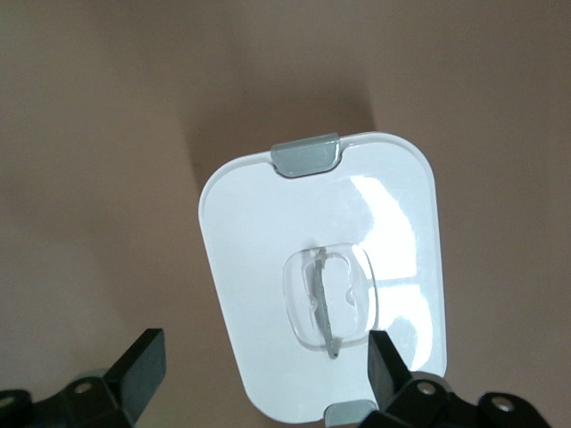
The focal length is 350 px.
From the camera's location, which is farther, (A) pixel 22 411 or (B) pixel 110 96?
(B) pixel 110 96

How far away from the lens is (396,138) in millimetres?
323

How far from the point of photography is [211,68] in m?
0.447

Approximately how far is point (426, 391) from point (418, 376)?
0.011 metres

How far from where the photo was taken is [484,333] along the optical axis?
0.547 meters

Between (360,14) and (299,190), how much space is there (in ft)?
0.855

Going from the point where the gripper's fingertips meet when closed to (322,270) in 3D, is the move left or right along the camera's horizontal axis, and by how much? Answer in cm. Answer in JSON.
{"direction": "right", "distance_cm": 4.5}

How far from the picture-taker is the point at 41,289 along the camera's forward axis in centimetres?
53.4

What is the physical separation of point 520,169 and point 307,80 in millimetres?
321

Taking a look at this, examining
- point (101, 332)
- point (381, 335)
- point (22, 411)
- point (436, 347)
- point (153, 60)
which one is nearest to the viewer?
point (22, 411)

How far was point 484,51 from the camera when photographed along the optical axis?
1.437ft

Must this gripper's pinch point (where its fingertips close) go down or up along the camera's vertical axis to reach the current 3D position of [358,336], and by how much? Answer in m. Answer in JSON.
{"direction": "down", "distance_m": 0.068}

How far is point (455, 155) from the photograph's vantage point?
0.474m

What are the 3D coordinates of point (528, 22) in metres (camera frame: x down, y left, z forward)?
(-0.244, -0.300, 0.429)

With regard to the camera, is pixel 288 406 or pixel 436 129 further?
pixel 436 129

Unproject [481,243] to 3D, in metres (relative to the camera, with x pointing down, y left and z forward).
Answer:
(0.039, -0.285, 0.508)

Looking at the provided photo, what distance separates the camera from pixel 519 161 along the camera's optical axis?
1.558ft

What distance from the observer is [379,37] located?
0.436m

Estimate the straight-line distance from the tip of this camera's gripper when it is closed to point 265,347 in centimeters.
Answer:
23.5

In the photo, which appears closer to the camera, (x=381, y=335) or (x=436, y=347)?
(x=381, y=335)

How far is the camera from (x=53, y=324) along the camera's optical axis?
0.550 metres

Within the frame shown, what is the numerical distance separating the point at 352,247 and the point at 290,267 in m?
0.067

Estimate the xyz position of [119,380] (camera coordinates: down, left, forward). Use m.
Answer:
(0.055, 0.057, 0.115)

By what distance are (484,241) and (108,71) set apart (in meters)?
0.574

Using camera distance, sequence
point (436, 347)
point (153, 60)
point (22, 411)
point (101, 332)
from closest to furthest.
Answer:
point (22, 411)
point (436, 347)
point (153, 60)
point (101, 332)

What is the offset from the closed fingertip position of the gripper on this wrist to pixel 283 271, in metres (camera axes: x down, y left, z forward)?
(-0.007, -0.005, 0.194)

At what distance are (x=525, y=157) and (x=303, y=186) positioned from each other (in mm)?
348
